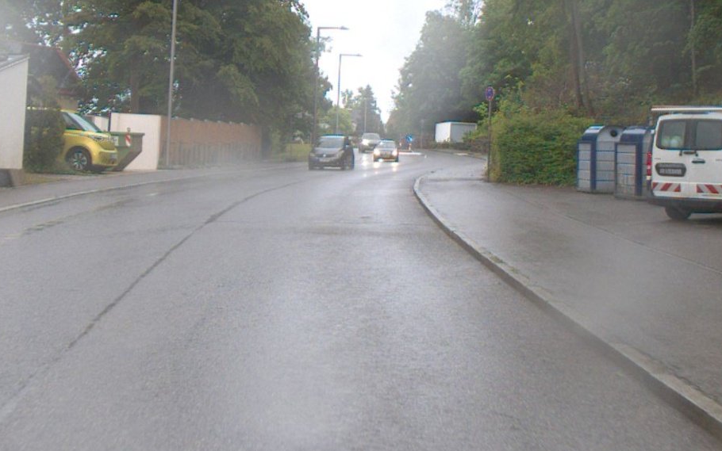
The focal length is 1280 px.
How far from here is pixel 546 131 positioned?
38.4 m

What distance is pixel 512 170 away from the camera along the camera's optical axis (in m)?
39.5

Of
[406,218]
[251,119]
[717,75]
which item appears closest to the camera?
[406,218]

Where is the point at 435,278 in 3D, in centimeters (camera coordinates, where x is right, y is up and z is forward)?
(78, -52, 1351)

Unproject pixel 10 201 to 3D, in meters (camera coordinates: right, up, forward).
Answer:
(-6.51, 0.41, 23.53)

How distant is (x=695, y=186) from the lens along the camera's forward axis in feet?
72.3

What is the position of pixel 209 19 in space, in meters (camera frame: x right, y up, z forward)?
(-7.19, 9.36, 60.30)

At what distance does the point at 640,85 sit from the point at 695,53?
496 cm

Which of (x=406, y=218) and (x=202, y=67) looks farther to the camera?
(x=202, y=67)

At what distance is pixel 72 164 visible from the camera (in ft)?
121

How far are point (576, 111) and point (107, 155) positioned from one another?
57.5 feet

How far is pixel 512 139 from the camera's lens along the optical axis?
129ft

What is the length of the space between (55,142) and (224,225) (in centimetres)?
1821

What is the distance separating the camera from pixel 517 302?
12.0m

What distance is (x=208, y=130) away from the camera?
56.2m

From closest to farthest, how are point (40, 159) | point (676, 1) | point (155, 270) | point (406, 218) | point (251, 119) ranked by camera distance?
1. point (155, 270)
2. point (406, 218)
3. point (40, 159)
4. point (676, 1)
5. point (251, 119)

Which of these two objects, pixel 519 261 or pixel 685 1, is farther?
pixel 685 1

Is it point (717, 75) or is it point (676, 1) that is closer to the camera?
point (717, 75)

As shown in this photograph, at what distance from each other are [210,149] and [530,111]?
17.6 m

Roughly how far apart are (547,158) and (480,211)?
14.8m

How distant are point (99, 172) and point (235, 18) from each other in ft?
111

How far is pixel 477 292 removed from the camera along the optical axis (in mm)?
12490

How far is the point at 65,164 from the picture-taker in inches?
1453
